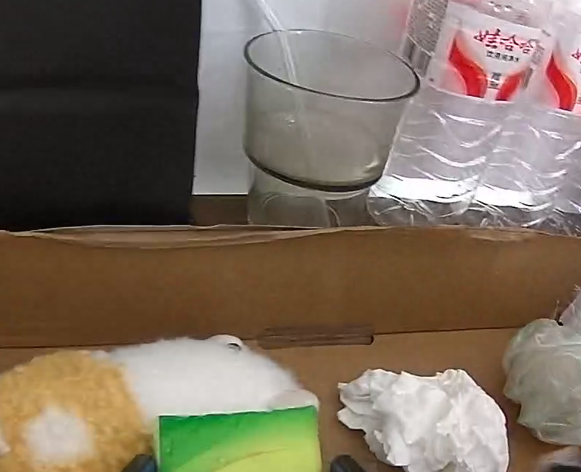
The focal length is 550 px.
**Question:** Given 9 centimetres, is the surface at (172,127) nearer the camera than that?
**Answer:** no

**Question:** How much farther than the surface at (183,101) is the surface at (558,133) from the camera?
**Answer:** about 10.9 centimetres

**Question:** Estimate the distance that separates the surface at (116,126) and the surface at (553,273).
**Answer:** about 21.5 centimetres

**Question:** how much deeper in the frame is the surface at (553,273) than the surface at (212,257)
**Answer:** about 4.9 centimetres

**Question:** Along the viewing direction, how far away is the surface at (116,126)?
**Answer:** about 18.1 centimetres

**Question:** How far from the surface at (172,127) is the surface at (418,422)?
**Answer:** about 14.3 centimetres

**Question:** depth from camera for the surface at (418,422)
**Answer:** about 20.4 centimetres

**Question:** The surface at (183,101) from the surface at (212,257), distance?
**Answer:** about 6.2 centimetres

